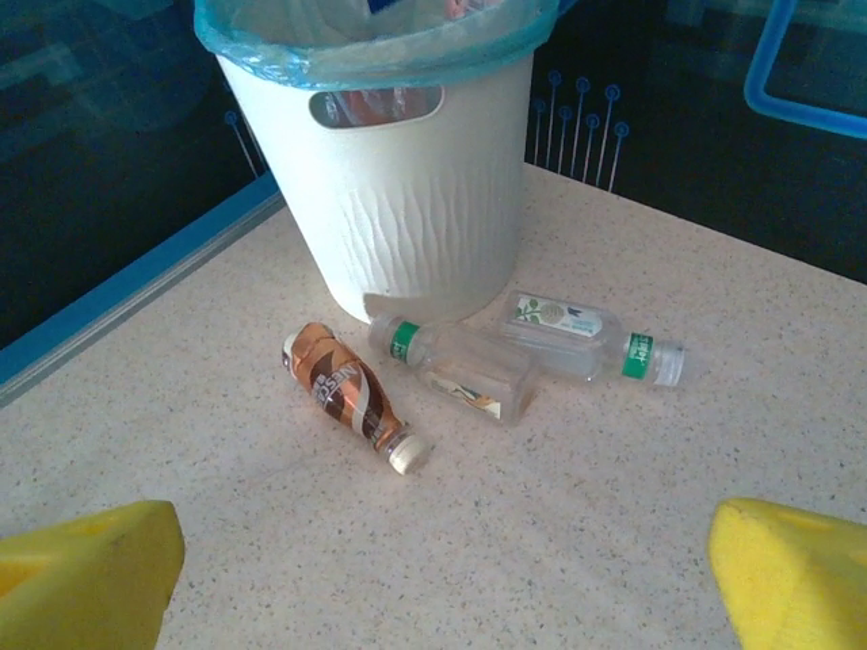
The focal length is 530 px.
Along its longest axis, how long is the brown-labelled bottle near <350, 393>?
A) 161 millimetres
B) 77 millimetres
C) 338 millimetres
A
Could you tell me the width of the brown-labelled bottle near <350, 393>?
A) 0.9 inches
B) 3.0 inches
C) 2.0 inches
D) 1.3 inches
C
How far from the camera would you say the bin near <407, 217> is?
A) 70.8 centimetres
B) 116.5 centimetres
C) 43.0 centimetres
C
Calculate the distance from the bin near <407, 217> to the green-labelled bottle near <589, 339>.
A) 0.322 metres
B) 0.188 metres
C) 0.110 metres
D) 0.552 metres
B
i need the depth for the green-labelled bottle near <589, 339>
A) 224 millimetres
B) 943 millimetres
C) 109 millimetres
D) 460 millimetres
D
